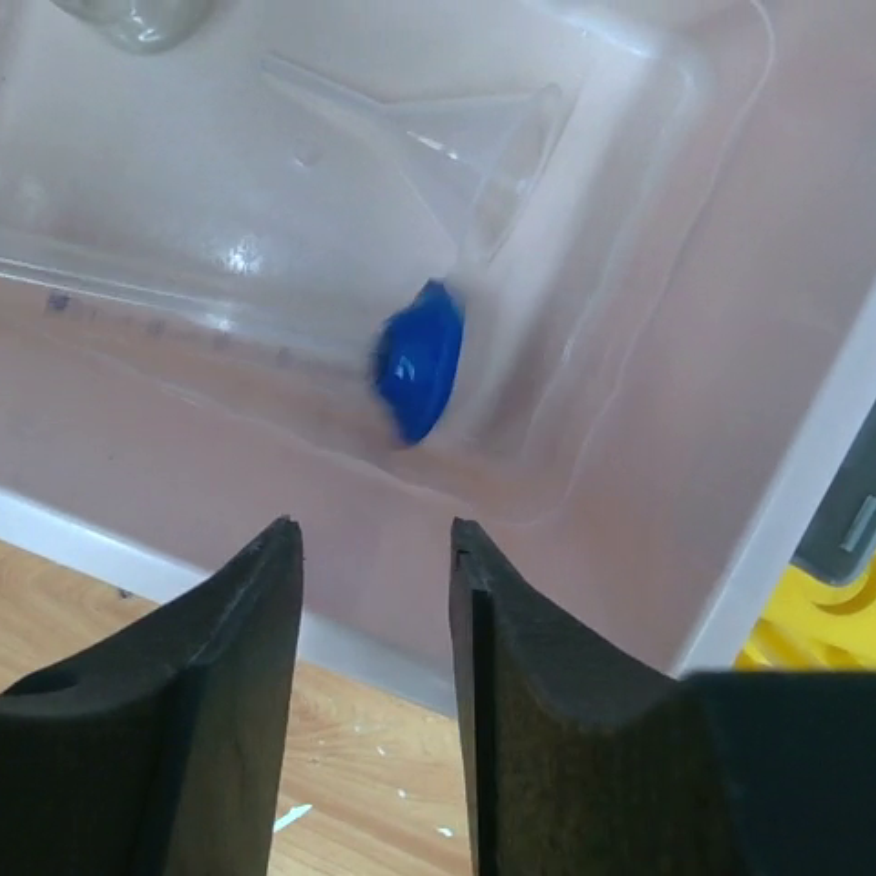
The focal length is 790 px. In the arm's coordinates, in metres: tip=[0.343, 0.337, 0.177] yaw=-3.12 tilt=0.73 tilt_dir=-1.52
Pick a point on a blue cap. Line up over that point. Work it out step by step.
Blue cap: at (422, 333)
Where the gripper would land: (400, 433)
Offset right in the image ≈ 0.008 m
Offset up in the image ≈ 0.037 m
Image right, in the arm's axes = (cos(yaw), sin(yaw)) = (cos(-3.12), sin(-3.12)) = (-1.000, -0.022)
Image up, in the arm's axes = (-sin(yaw), cos(yaw)) = (0.022, -1.000)
Move = offset right × image right + offset up × image up = 0.008 × (-1.000, -0.022) + 0.037 × (0.022, -1.000) = (-0.007, -0.037) m
Target = tip + move = (0.343, 0.337) + (-0.007, -0.037) = (0.336, 0.300) m
Distance to move = √((-0.007)² + (-0.037)²) = 0.038 m
Lined up before the move (within 0.02 m)? 0.038 ≥ 0.02, so no
